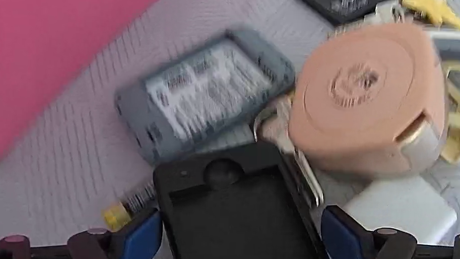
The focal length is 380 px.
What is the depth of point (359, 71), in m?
0.165
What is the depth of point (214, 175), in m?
0.167
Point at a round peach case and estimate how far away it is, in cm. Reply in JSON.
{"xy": [366, 104], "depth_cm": 15.2}
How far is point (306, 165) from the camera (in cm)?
18.0
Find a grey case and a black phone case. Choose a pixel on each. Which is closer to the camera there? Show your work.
Grey case: pixel (205, 94), depth: about 20.8 cm
Black phone case: pixel (240, 235), depth: about 15.4 cm
Compare the depths: 15.4 < 20.8
Closer: black phone case
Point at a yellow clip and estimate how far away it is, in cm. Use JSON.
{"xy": [432, 8], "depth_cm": 23.4}
